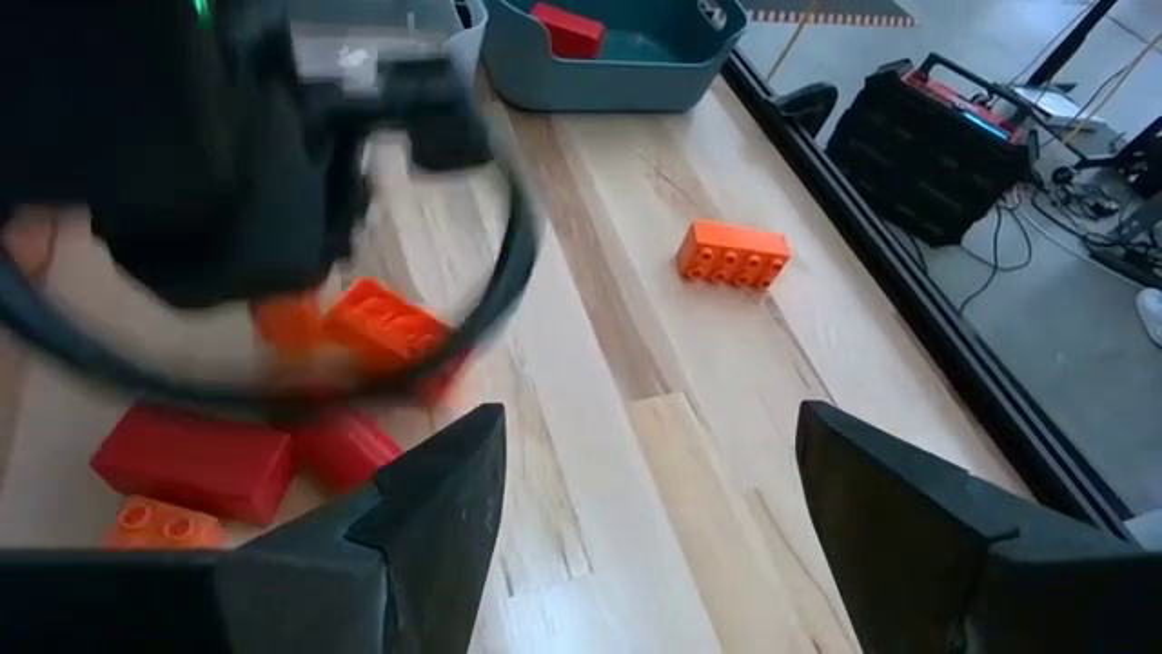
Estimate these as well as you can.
Q1. To drag the block at (207, 464) toward the centre of the photo, which way should it be pulled, right or left?
A1. right

Q2. Which way, left or right, should the robot turn its wrist to bring the block at (207, 464) to the middle of the picture?
A2. left

Q3. In normalised coordinates running from -1 at the right edge to +1 at the left edge, is the orange brick at (158, 525)'s horizontal coordinate negative or positive?
A3. positive

